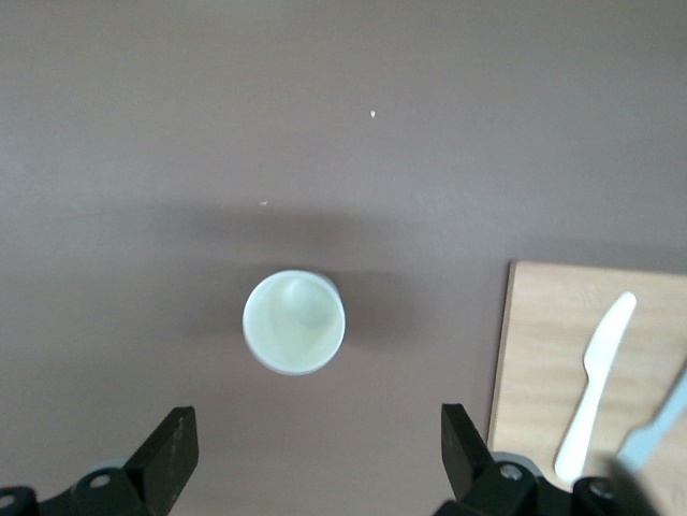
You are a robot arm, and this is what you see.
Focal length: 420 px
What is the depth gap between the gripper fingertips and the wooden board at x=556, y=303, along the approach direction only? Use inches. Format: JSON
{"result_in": 7.7}
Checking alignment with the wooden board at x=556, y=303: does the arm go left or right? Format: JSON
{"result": "right"}
